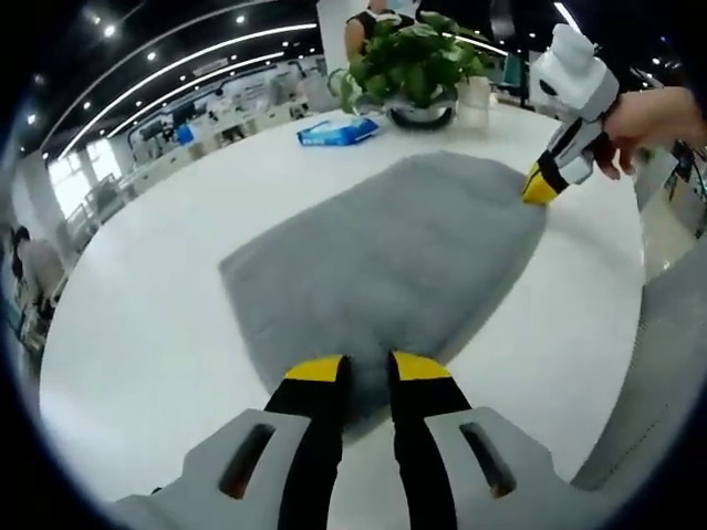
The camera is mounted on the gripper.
> Who is nearer to the camera, the blue packet @ (334, 133) or the grey folded towel @ (388, 250)?
The grey folded towel is nearer the lens.
> How far do you reckon the potted plant @ (415, 66) is from the grey folded towel @ (388, 250)?
I'd say 16.1 in.
> Tell me the distance between the camera and the potted plant @ (415, 66).
12.7 in or so.
> depth check: the point at (438, 377) vs the point at (451, 204), which is farther
The point at (451, 204) is deeper.
> which is nearer, the point at (422, 102) or the point at (372, 210)
The point at (372, 210), I think.
> the depth at the point at (324, 314)?
About 5.7 in from the camera.
